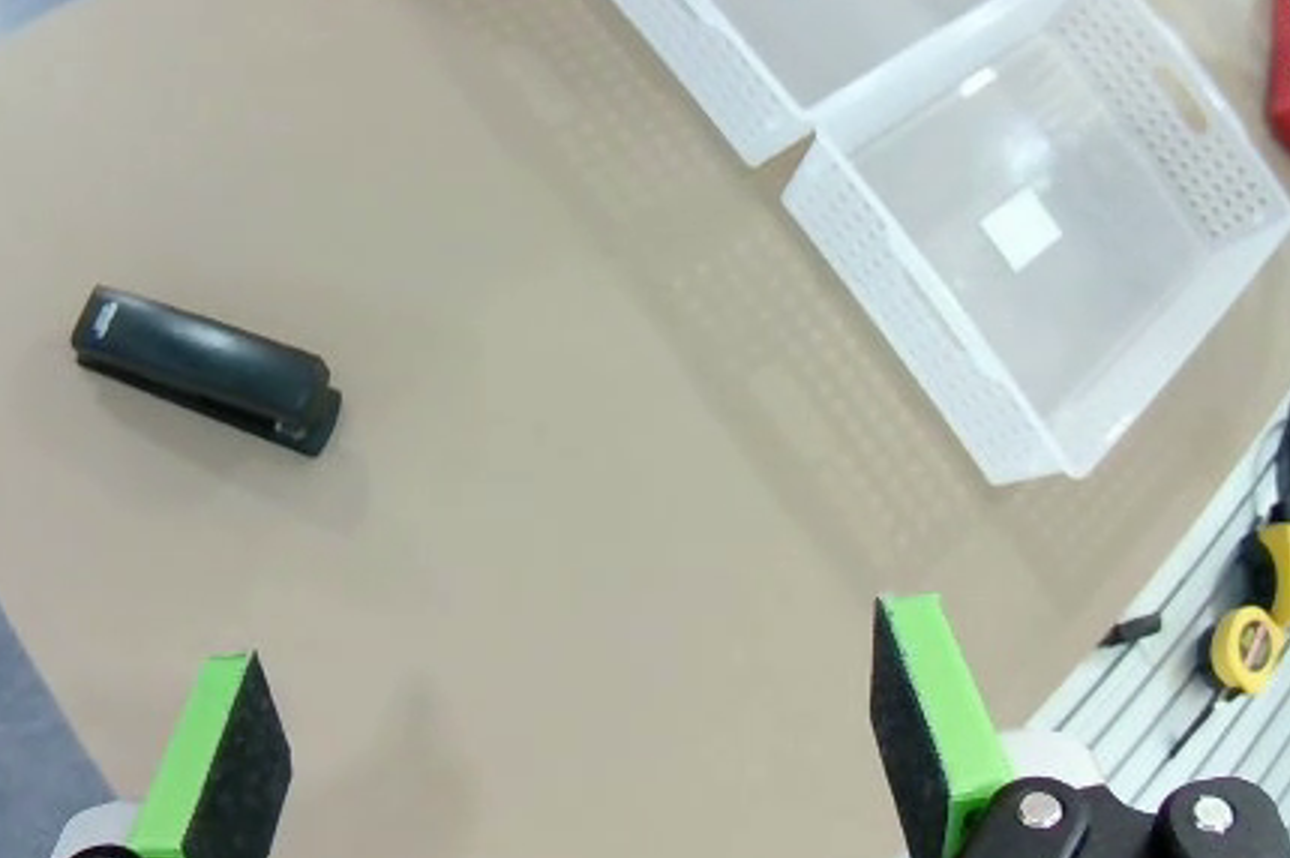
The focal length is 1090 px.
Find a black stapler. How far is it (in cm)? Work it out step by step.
Pixel: (256, 385)
Opposite edges: (82, 316), (337, 415)
Size in the image = √((337 - 82)² + (415 - 316)²) = 274 px
True size ≈ 11.9 cm
Depth = focal length × true size / size in the image = 1090 × 11.9 / 274 = 47.3 cm
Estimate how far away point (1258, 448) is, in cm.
73.4
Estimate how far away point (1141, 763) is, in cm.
63.6
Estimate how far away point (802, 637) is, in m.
0.49
